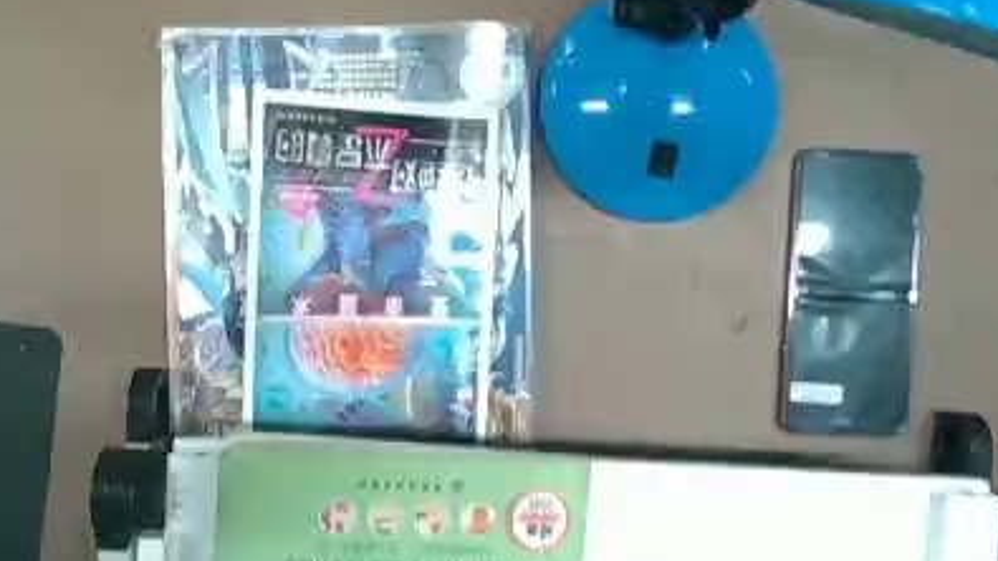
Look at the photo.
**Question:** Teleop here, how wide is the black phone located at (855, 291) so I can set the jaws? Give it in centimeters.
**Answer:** 7.7 cm

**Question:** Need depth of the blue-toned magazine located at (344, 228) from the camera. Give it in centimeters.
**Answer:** 54.9 cm

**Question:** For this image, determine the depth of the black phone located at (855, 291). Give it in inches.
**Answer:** 22.6 in

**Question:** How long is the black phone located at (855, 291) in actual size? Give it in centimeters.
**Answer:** 17.0 cm

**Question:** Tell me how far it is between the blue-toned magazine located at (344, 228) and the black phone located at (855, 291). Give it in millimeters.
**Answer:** 301 mm

